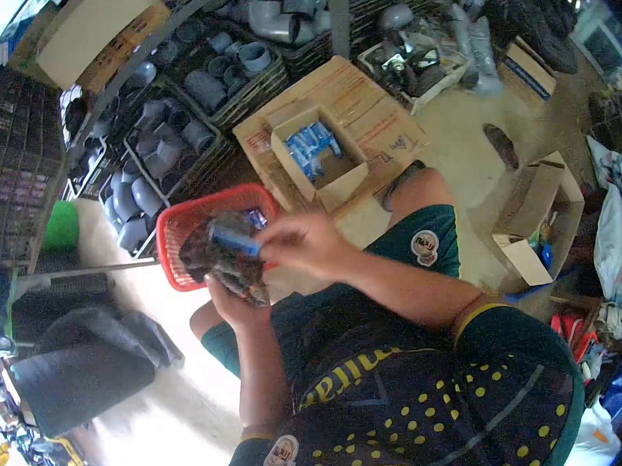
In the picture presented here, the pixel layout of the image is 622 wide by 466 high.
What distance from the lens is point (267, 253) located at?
32.5 centimetres

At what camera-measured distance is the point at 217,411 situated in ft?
3.957

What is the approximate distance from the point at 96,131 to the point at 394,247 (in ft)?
4.551

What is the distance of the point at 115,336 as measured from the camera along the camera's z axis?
99.8 cm

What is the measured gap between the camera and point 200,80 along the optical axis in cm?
77.1

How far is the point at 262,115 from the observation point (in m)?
0.746

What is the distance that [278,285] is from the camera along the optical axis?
1037 millimetres

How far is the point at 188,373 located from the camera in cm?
115.9

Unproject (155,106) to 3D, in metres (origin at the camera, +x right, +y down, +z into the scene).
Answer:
(-0.632, -0.528, 0.797)

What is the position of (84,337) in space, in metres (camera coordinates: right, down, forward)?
(-1.299, 0.608, 0.909)

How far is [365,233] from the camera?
98.6 centimetres

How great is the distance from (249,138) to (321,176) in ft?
0.876

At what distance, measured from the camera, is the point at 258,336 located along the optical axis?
1.077 feet

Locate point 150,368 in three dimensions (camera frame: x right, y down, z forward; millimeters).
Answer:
(-905, 780, 1068)

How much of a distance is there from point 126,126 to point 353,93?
0.966m

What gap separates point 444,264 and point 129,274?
56.70 inches
